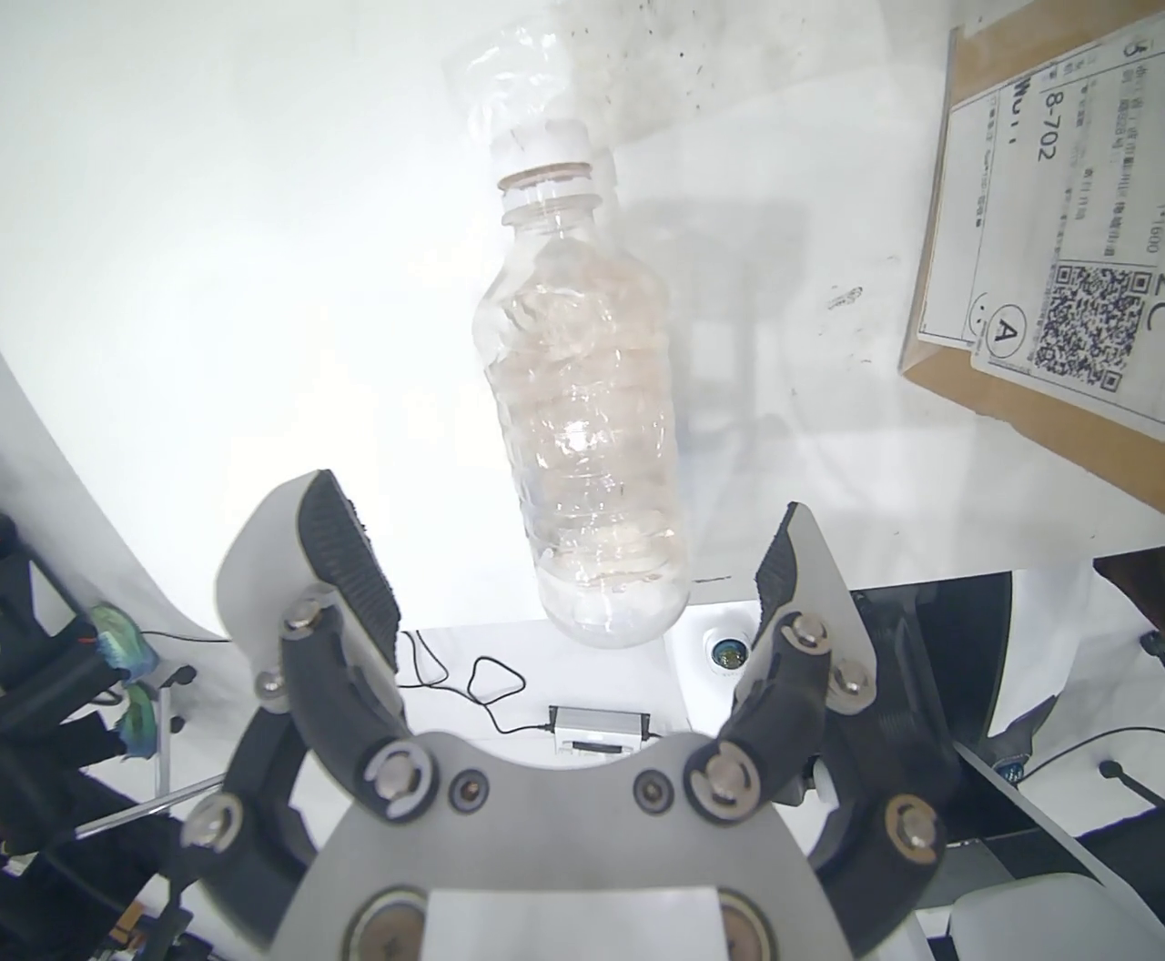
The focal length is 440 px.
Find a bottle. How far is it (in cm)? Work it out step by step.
Location: (583, 408)
Edge pixels: (553, 121), (597, 645)
Span in pixels = sqrt((597 - 553)**2 + (645 - 121)**2) = 526 px
Physical span ~ 17.4 cm
Distance from the camera = focal length * physical span / span in pixels = 440 * 17.4 / 526 = 14.6 cm
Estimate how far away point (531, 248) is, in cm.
13.8
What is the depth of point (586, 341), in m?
0.136
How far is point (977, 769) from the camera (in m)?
0.568
